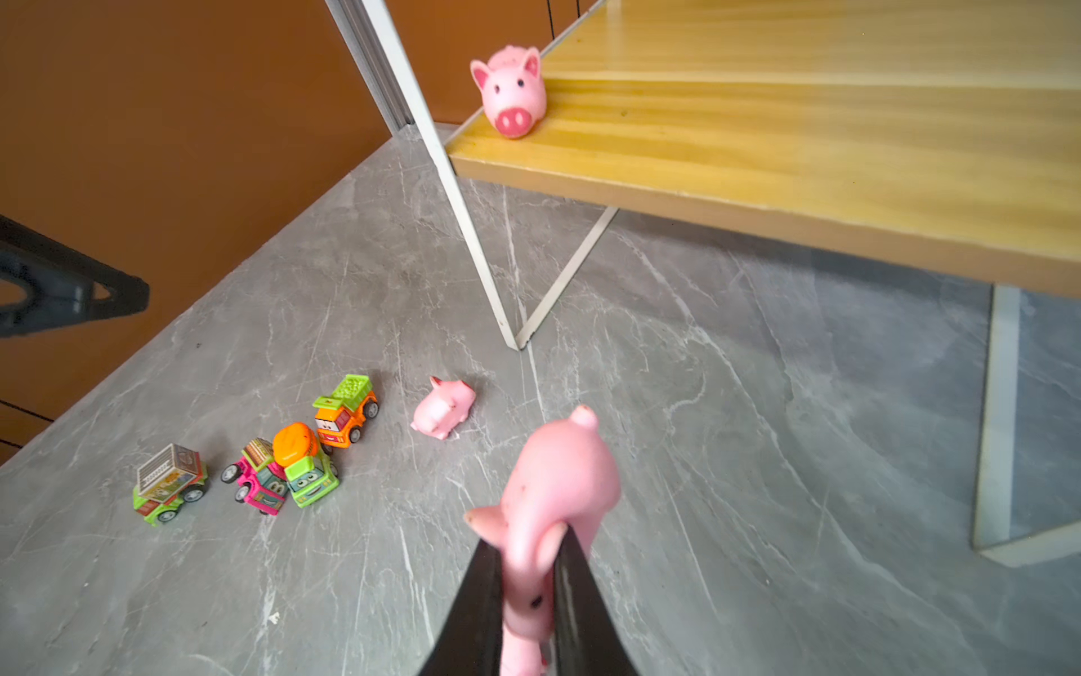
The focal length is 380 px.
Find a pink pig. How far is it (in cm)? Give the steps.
Pixel: (508, 80)
Endpoints: (501, 50), (528, 132)
Size in pixels = √((528 − 501)² + (132 − 50)²) = 86 px
Actual size ≈ 4.2 cm
Distance from the camera = focal length × actual size / size in pixels = 380 × 4.2 / 86 = 18.6 cm
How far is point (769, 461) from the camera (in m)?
0.227
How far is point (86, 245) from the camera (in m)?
0.415
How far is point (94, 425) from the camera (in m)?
0.396
